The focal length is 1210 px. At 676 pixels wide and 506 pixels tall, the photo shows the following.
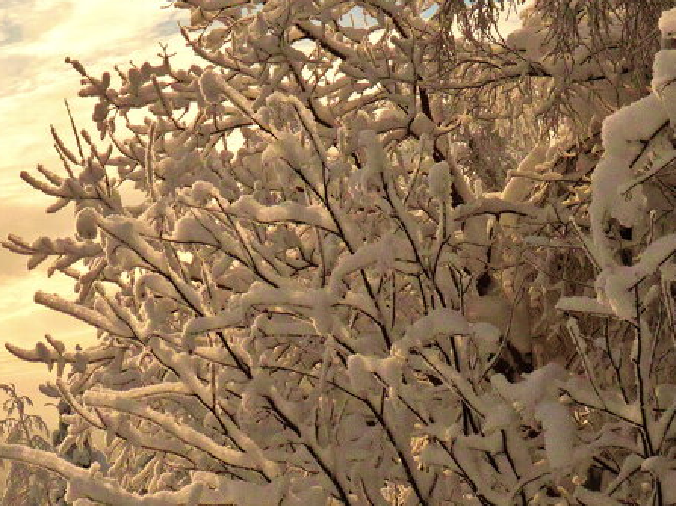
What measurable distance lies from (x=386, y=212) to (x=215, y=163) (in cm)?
82

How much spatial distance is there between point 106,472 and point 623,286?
14.6ft

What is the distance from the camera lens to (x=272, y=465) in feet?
14.2

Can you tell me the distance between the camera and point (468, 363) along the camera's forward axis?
4585 mm

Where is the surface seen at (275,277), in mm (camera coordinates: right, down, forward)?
(-236, 91, 4544)

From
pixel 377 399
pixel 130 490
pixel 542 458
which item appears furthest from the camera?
pixel 130 490

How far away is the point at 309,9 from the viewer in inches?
224

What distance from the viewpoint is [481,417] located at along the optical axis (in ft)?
14.9

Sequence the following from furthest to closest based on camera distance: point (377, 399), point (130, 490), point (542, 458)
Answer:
point (130, 490) → point (542, 458) → point (377, 399)

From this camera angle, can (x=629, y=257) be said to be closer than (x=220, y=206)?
No

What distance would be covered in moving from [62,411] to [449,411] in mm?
2799

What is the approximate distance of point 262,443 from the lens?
14.4 ft

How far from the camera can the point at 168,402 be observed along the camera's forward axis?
5.20 meters

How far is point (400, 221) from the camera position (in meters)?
4.43

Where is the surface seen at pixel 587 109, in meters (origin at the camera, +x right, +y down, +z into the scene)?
(1.28, -0.74, 6.32)

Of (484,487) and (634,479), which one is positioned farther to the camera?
(634,479)

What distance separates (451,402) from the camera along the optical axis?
4.53 metres

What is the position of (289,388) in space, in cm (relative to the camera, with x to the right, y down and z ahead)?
(-19, 52, 461)

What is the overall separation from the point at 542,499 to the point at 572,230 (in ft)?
4.25

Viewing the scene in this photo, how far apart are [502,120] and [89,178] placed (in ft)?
12.3

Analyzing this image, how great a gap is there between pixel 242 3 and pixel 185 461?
2588 mm

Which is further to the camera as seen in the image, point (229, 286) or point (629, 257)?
point (629, 257)

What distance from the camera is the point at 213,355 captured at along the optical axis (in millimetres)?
4427
